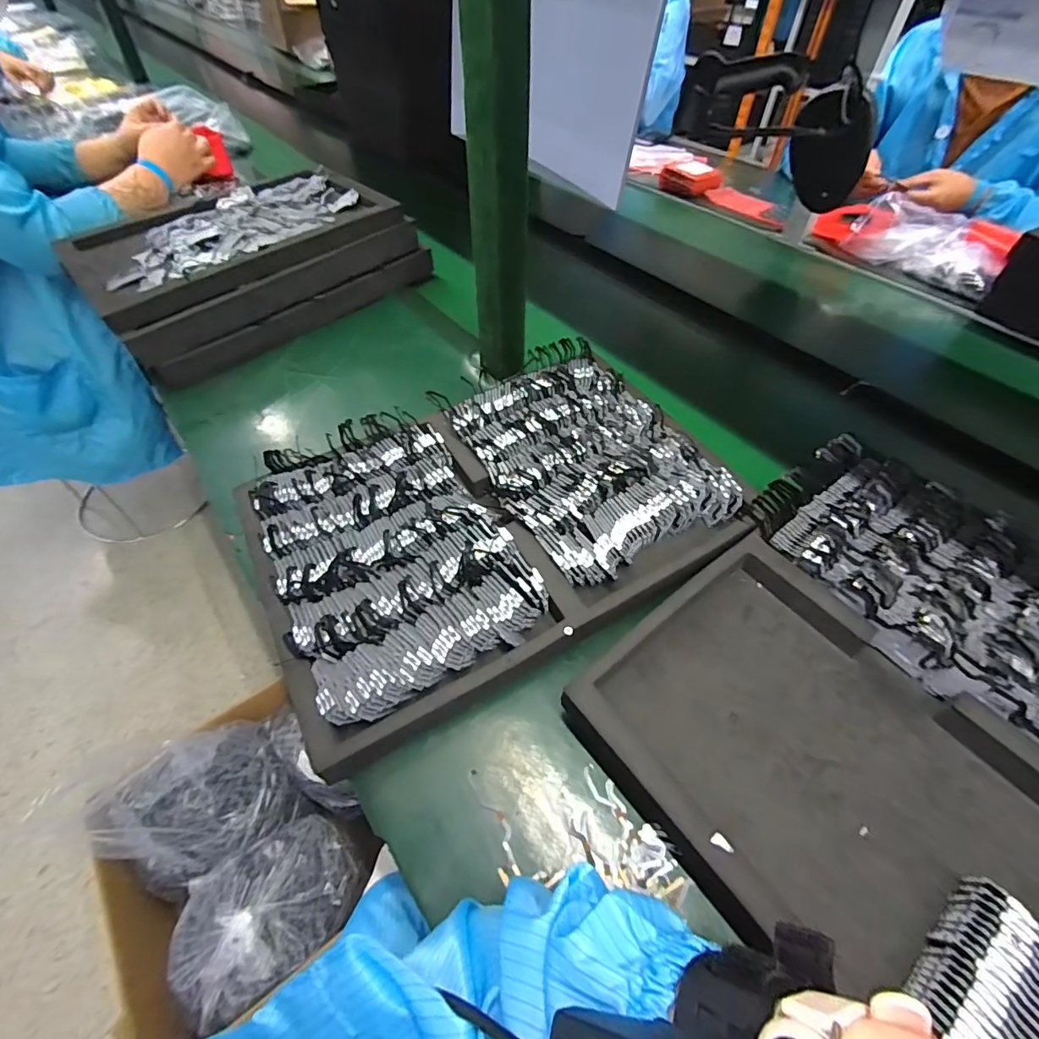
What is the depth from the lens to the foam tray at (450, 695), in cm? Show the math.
Edges: (253, 610), (582, 610)
True size across the line of sight ≈ 29.9 cm
Size in pixels = 582 - 253 = 329 px
Focal length ≈ 490 px
Distance = focal length × true size / size in pixels = 490 × 29.9 / 329 = 44.5 cm
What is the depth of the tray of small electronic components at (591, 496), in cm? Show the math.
Edges: (537, 349), (692, 565)
True size across the line of sight ≈ 26.9 cm
Size in pixels = √((692 - 537)² + (565 - 349)²) = 266 px
Distance = focal length × true size / size in pixels = 490 × 26.9 / 266 = 49.6 cm
